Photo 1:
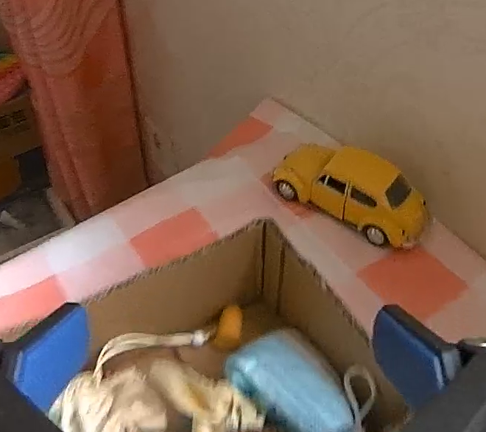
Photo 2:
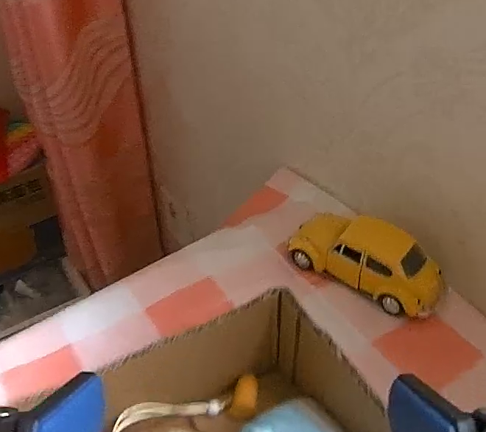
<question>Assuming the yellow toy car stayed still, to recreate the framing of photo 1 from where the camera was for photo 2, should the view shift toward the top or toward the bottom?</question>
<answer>Toward the bottom</answer>
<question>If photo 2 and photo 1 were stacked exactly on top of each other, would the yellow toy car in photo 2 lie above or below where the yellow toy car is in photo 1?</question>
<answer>Below</answer>
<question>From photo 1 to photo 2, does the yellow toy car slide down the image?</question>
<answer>Yes</answer>
